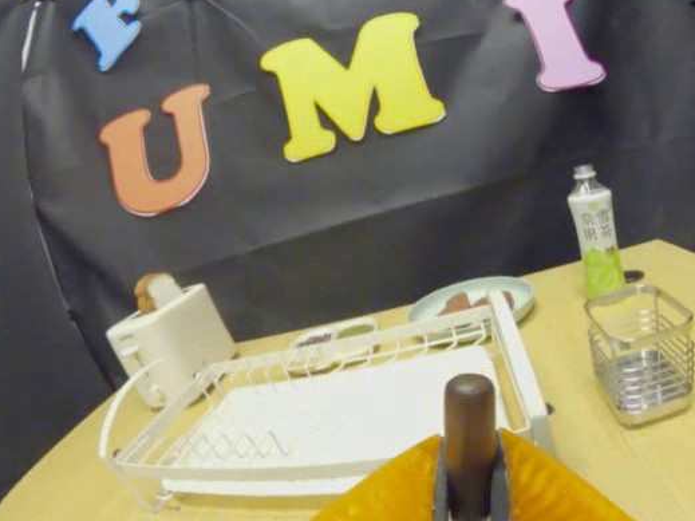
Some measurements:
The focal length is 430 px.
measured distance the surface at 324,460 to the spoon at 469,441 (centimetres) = 32.6
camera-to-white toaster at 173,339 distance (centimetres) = 62.2
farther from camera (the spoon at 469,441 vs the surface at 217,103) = surface at 217,103
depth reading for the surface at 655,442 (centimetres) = 24.0
